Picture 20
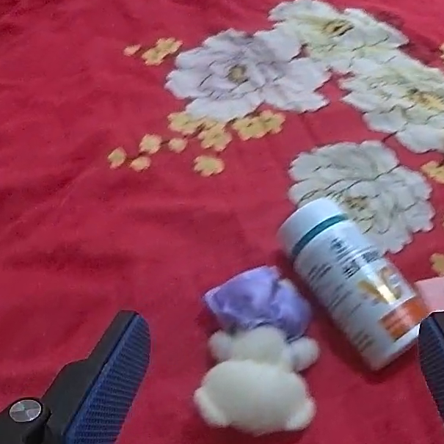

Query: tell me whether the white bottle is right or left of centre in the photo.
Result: right
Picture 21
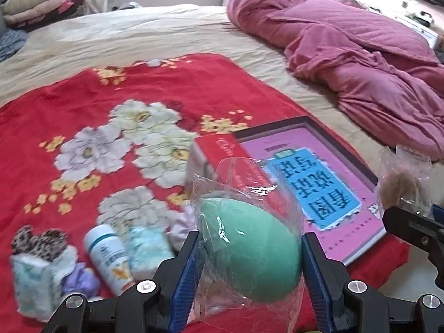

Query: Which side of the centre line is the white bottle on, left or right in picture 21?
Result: left
